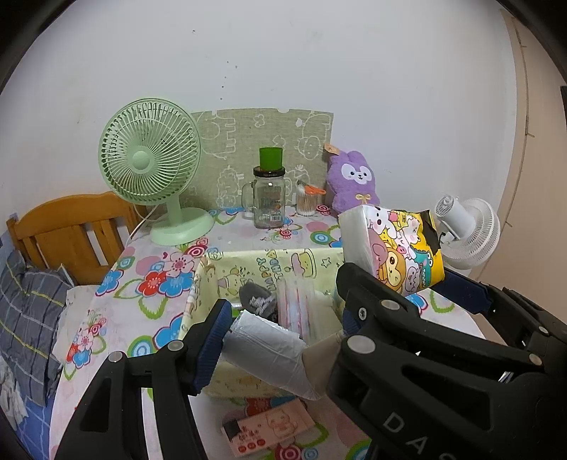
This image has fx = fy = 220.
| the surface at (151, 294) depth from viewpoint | 12.7 inches. |
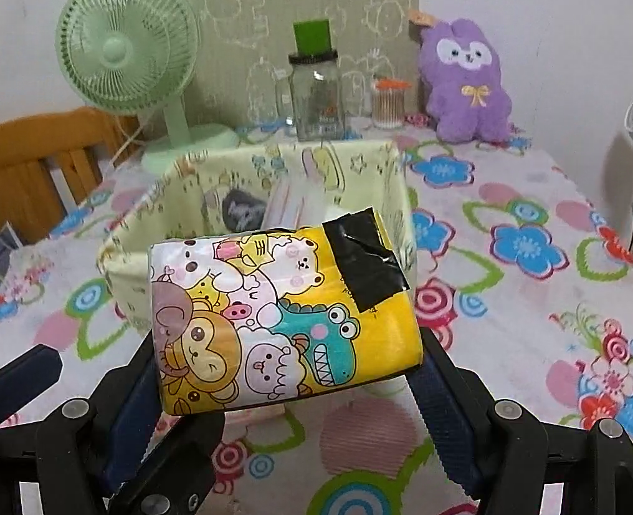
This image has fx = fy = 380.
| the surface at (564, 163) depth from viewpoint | 26.6 inches. |
